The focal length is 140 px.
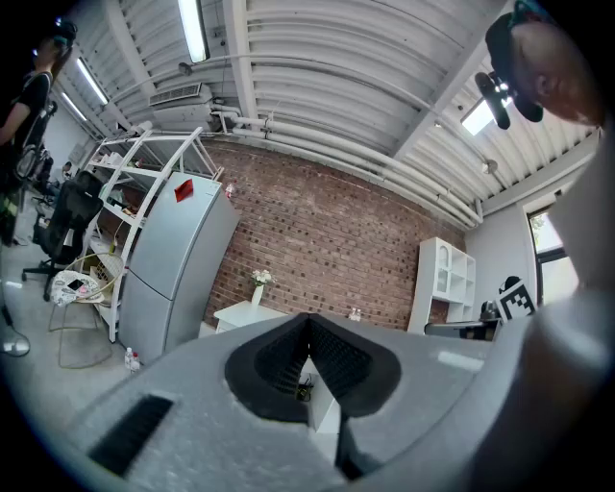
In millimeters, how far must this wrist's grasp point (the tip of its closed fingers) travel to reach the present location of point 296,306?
1346

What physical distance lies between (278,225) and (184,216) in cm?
87.7

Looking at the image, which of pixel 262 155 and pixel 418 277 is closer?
pixel 418 277

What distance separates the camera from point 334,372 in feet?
0.244

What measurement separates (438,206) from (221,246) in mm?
2832

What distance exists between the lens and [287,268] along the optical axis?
1.406 metres

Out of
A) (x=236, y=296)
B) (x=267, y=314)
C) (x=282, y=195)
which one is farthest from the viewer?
(x=282, y=195)

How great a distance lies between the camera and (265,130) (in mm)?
1474

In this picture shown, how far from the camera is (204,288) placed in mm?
1073

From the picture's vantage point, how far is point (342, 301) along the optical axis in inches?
54.77

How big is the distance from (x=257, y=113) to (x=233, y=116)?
40.9 centimetres

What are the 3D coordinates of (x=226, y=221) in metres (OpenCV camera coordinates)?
(-0.698, -0.186, 1.149)

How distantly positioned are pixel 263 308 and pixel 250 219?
913mm

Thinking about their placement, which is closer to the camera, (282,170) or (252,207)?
(252,207)

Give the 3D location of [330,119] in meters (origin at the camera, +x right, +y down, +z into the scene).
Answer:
(0.281, -1.536, 1.472)

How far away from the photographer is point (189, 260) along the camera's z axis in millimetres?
804

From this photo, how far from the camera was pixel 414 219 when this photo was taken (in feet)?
5.747

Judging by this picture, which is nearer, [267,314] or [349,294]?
[267,314]

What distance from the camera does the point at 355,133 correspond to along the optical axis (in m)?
1.549

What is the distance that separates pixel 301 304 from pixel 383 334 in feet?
4.538

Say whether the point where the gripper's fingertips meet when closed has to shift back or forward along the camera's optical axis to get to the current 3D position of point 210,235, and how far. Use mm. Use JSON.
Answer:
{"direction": "forward", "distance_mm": 874}

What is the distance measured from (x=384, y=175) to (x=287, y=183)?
118.4 cm

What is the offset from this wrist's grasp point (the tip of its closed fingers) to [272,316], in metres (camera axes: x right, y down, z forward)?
(-0.290, 0.541, 0.971)

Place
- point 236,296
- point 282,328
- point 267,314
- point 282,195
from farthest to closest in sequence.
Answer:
point 282,195 → point 236,296 → point 267,314 → point 282,328

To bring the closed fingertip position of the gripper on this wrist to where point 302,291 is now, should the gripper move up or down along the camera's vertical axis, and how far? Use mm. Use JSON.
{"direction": "down", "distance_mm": 420}

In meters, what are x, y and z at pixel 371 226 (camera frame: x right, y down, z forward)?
(0.757, -0.199, 1.630)

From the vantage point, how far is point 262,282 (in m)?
1.225
